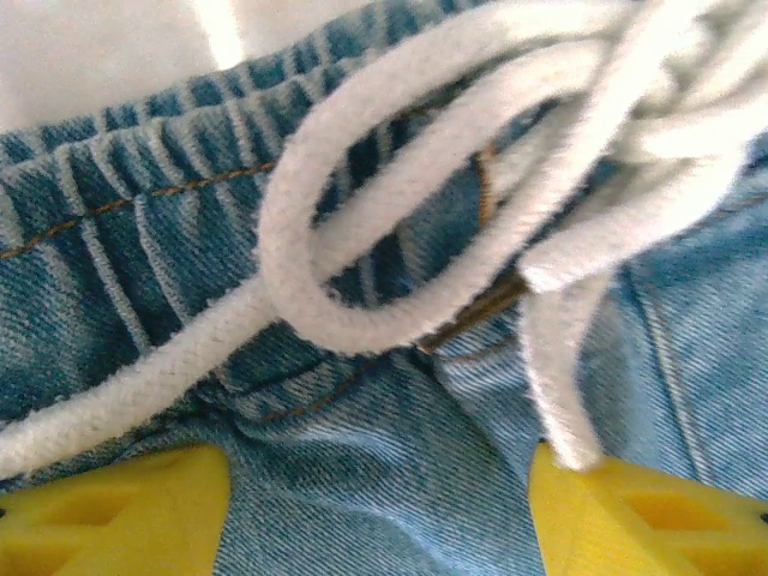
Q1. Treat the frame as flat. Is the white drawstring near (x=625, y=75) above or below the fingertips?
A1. above

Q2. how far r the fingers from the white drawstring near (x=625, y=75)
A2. ~82 millimetres

